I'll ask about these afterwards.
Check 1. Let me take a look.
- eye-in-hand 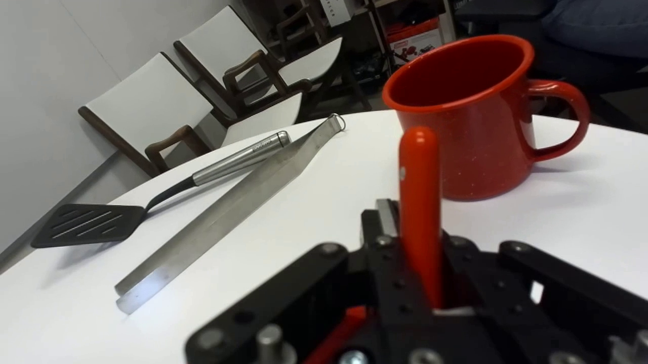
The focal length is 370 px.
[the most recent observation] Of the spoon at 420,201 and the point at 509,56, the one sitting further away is the point at 509,56.
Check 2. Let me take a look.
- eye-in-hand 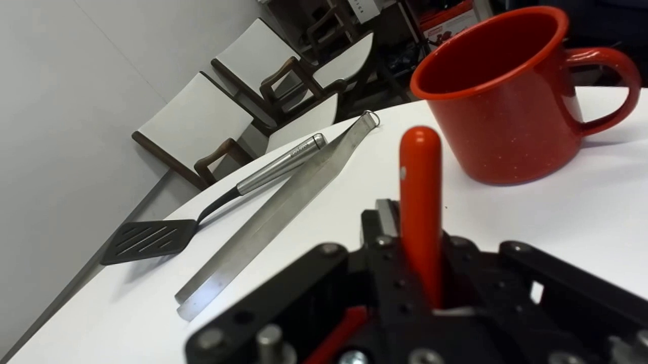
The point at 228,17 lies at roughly 209 cm from the camera.
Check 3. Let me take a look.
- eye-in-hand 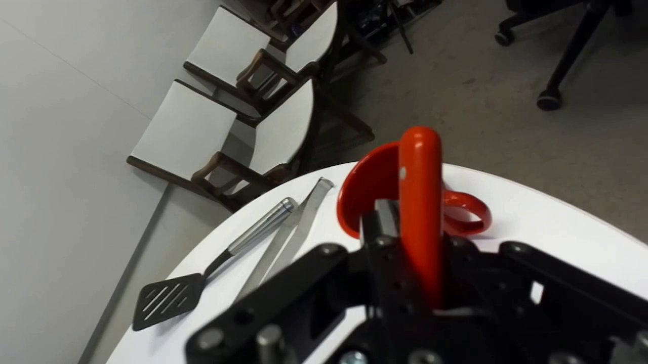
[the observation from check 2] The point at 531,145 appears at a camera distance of 22 cm.
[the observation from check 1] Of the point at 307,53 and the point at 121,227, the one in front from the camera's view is the point at 121,227.
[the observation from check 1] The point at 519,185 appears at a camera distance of 24 cm.
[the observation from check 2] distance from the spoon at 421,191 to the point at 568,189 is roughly 15 cm
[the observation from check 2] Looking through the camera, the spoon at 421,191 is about 11 cm away.
